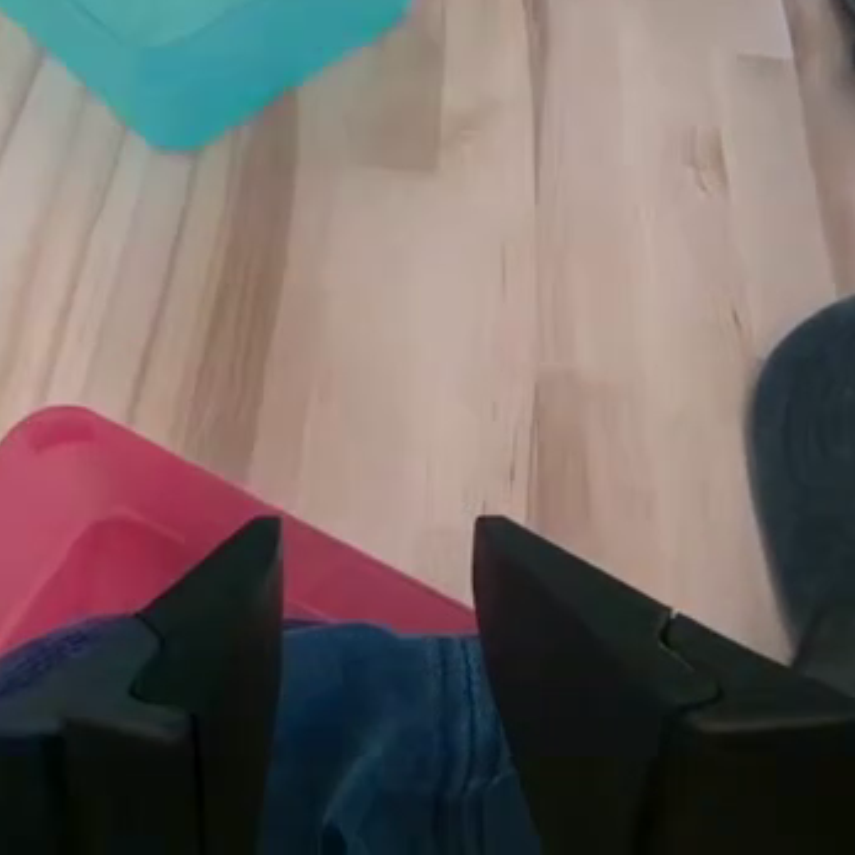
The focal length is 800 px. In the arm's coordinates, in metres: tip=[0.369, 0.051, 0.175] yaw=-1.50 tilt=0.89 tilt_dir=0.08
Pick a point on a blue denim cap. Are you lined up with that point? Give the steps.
Blue denim cap: at (375, 733)
Going straight down, the gripper lands at: (364, 668)
Gap right in the picture ~ 0.002 m
Gap up in the picture ~ -0.012 m
Picture right, in the arm's axes = (cos(yaw), sin(yaw)) = (cos(-1.50), sin(-1.50)) = (0.071, -0.997)
Picture up, in the arm's axes = (-sin(yaw), cos(yaw)) = (0.997, 0.071)
Move = gap right * picture right + gap up * picture up = 0.002 * (0.071, -0.997) + (-0.012) * (0.997, 0.071) = (-0.012, -0.003) m
Target = tip + move = (0.369, 0.051) + (-0.012, -0.003) = (0.357, 0.048) m
Distance to move = sqrt((-0.012)**2 + (-0.003)**2) = 0.012 m
Lined up (within 0.02 m)? 0.012 < 0.02, so yes
